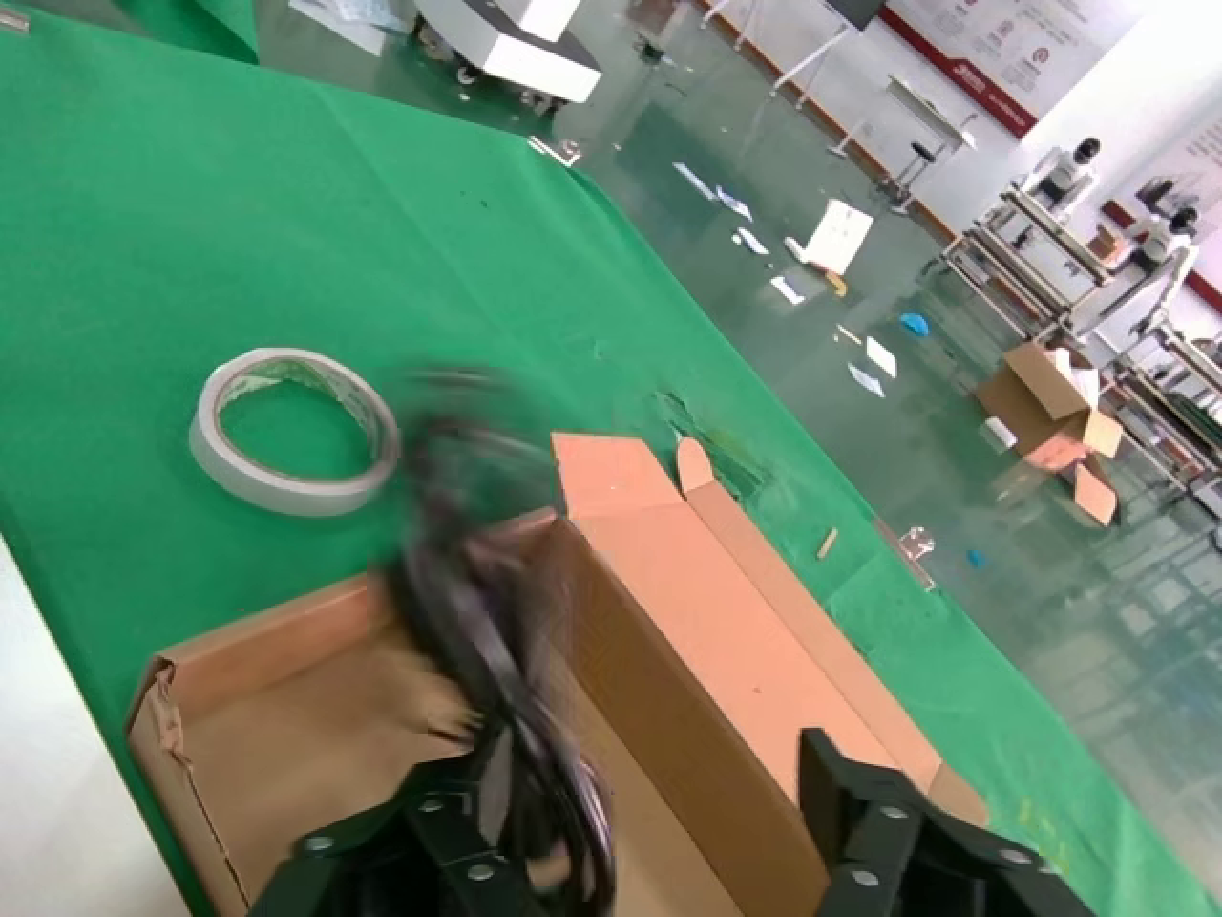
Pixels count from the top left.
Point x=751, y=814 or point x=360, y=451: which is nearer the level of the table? point x=360, y=451
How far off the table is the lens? 26.7 cm
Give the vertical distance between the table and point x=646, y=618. 5.0 cm
